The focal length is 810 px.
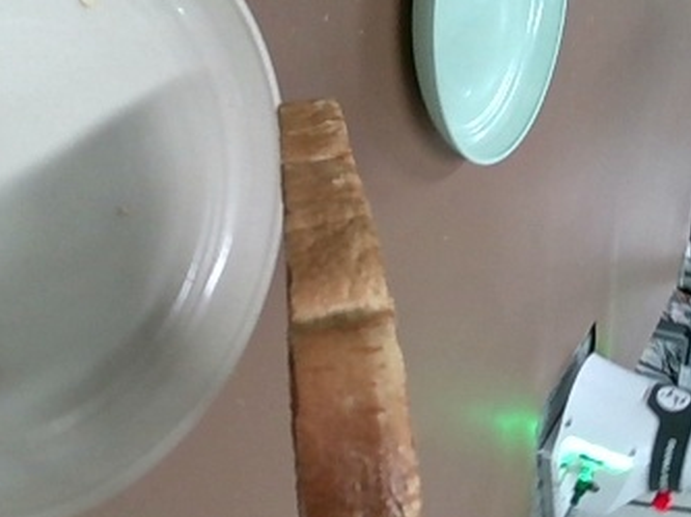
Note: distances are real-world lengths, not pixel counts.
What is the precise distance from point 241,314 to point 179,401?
46mm

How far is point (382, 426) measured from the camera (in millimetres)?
109

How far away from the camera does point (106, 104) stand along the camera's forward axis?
0.286m

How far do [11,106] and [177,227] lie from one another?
8.1 cm

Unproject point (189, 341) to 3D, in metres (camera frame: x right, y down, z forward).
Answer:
(-0.064, 0.035, 0.338)

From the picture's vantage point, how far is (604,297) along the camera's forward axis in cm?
101.4

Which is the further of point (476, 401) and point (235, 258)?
point (476, 401)

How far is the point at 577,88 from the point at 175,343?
53.2cm

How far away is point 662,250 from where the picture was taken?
1.299 meters

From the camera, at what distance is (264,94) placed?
331mm

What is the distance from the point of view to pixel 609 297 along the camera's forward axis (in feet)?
3.406

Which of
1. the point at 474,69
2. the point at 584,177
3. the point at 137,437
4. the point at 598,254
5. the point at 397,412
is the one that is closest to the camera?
the point at 397,412

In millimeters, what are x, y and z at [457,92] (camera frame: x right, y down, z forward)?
(72, -105, 512)

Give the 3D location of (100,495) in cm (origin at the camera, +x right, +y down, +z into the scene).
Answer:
(-9.1, 8.9, 30.5)

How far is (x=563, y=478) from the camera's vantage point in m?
0.918

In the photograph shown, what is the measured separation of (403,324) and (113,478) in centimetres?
26.0

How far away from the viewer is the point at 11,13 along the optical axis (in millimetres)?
252

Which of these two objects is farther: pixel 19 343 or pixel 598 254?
pixel 598 254

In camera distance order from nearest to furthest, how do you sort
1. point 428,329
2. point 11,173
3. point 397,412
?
point 397,412
point 11,173
point 428,329

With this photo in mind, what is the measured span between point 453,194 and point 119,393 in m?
0.305

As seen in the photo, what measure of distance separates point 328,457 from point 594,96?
749mm

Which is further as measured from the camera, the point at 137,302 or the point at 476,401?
the point at 476,401

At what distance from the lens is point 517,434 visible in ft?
2.673
